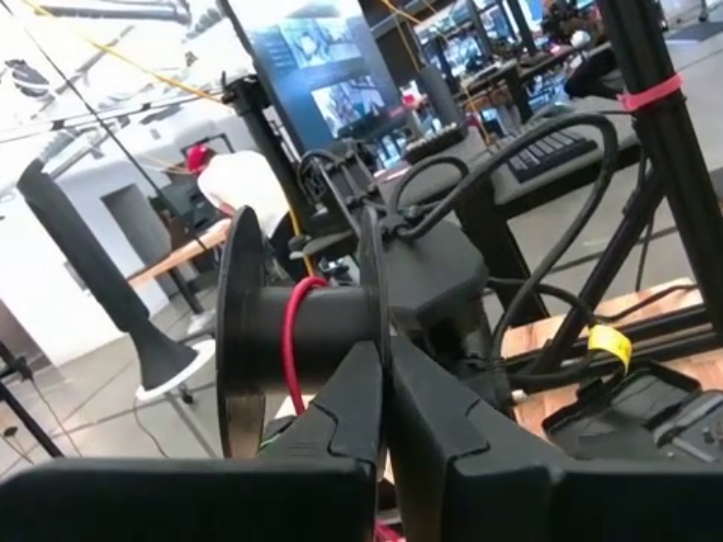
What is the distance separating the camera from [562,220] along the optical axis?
306.0 cm

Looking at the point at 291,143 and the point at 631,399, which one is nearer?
the point at 631,399

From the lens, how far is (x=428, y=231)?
0.960ft

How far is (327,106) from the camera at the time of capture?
1.092 m

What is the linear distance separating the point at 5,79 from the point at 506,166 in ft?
13.589

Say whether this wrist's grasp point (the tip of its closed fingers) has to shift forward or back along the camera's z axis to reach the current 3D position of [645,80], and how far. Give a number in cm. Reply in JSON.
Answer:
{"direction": "forward", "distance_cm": 39.0}

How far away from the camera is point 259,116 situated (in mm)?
1079

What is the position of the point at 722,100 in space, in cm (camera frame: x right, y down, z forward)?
(252.9, -120.1, 351.4)

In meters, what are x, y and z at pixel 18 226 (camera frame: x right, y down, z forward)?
(-3.258, -0.423, 4.469)

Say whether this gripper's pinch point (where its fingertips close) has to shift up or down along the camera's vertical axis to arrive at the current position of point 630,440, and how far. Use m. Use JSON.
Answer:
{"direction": "down", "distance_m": 0.159}

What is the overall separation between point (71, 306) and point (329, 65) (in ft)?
15.249

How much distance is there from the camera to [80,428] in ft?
12.466

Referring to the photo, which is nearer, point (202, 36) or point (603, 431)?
point (603, 431)

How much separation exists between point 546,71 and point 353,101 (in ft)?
9.134

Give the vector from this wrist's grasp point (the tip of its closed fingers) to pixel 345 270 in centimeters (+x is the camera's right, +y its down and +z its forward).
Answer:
(-4.4, -2.2, 104.5)

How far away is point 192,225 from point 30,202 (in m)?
1.754

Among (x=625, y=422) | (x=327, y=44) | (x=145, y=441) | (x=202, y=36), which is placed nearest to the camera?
(x=625, y=422)

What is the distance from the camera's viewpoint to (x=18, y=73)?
369.2cm

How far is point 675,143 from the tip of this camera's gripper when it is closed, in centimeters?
53.7

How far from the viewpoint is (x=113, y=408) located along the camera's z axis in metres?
3.732

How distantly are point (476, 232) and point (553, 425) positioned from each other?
0.539m

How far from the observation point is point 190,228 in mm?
3419

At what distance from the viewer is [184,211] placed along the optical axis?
3.579m

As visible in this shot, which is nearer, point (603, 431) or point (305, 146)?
point (603, 431)

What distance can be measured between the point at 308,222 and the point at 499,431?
1077 mm

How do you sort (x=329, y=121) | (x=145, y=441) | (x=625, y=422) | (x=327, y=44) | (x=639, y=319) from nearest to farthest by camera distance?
(x=625, y=422), (x=639, y=319), (x=329, y=121), (x=327, y=44), (x=145, y=441)

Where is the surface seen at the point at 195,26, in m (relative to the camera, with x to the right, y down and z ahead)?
(-1.416, -2.077, 4.080)
